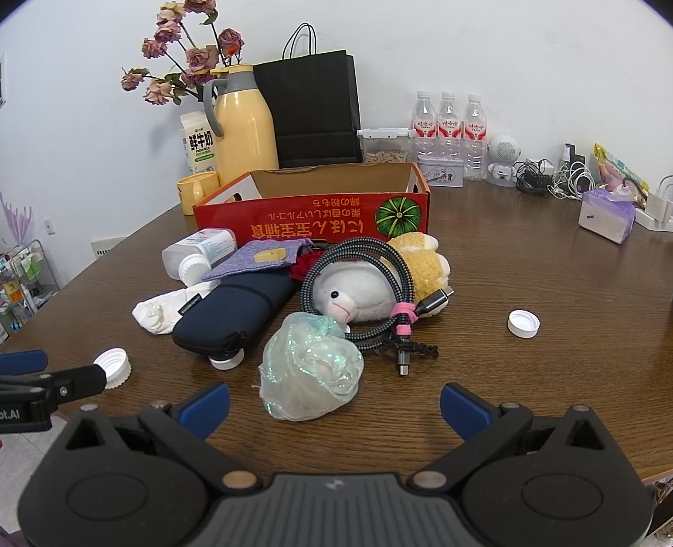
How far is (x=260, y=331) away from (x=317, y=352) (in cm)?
11.8

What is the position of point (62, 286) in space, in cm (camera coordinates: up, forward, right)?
(-2.2, 141.9, -162.2)

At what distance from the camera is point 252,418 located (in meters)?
0.20

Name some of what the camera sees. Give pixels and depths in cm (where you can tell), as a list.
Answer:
- small white cap (524,323): 25.2 cm
- iridescent wrap (310,370): 17.7 cm
- tissue pack (606,216): 42.4 cm
- braided cable (357,255)
- plush sheep (371,289): 26.1 cm

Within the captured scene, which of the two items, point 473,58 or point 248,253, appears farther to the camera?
point 473,58

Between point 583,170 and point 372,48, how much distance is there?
2.035 ft

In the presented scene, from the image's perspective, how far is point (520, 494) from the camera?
0.04m

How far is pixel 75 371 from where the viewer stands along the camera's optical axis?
135 millimetres

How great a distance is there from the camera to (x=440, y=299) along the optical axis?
24.5 cm

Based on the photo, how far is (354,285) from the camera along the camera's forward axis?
26.5 cm

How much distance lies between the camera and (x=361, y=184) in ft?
2.03

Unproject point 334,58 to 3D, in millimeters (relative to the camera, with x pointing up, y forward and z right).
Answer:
(491, 621, -3)

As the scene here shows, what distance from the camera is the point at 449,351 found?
0.806 ft

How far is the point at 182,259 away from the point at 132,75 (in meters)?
0.69

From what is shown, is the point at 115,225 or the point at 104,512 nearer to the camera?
the point at 104,512

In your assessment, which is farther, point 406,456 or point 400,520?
point 406,456

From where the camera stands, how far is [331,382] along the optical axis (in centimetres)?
17.9

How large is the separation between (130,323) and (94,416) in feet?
1.00
